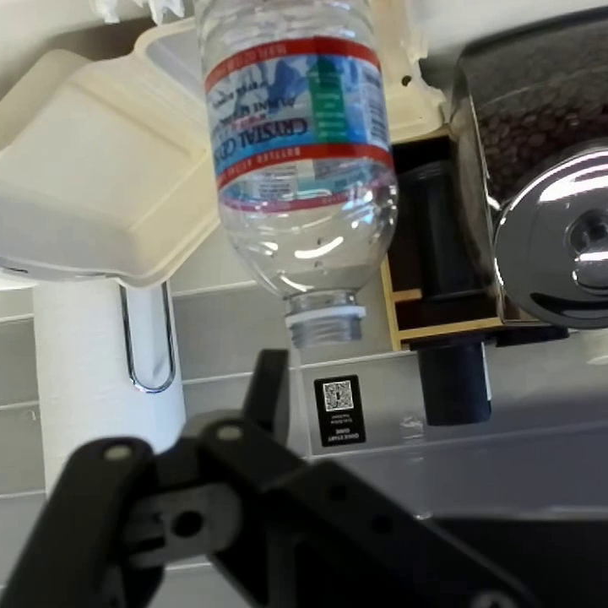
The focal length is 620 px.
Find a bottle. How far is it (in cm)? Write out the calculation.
Pixel: (288, 56)
Edges: (217, 178), (391, 157)
Size in the image = √((391 - 217)² + (178 - 157)²) = 175 px
Real size ≈ 5.9 cm
Depth = focal length × real size / size in the image = 620 × 5.9 / 175 = 20.9 cm
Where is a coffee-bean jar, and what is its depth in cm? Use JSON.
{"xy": [578, 115], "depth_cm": 36.5}
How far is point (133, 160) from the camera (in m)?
0.46
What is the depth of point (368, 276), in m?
0.22
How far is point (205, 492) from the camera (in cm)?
11.3
